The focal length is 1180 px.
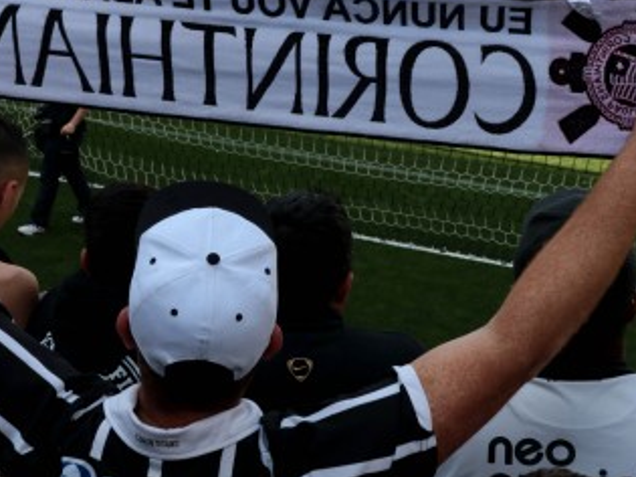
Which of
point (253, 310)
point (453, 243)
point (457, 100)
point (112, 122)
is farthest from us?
point (112, 122)

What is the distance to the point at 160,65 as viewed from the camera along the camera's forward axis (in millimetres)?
3958

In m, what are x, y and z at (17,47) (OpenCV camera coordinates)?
(-1.02, -0.65, 3.92)

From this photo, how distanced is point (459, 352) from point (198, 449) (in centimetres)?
52

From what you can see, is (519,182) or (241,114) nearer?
(241,114)

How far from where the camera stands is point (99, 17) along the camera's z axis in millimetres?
3983

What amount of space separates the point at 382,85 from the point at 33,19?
120 centimetres

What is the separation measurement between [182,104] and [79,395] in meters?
1.69

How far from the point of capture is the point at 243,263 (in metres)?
2.17

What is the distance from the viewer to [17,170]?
4416 millimetres

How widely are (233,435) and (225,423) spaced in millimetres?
28

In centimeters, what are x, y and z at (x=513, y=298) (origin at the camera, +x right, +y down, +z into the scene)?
(37, 11, 223)

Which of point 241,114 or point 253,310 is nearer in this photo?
point 253,310

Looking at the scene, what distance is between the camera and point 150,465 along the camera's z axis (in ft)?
7.27

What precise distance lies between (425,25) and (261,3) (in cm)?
57

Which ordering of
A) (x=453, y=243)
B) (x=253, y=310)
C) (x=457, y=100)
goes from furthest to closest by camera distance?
(x=453, y=243), (x=457, y=100), (x=253, y=310)

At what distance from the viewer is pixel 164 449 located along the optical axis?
2207mm

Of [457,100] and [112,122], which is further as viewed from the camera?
[112,122]

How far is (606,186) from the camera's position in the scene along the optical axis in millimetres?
2276

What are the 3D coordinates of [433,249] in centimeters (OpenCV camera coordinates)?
(99, 9, 1024)

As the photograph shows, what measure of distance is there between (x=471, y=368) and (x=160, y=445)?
1.95 ft

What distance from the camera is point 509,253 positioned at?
10308mm

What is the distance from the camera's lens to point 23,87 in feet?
12.8
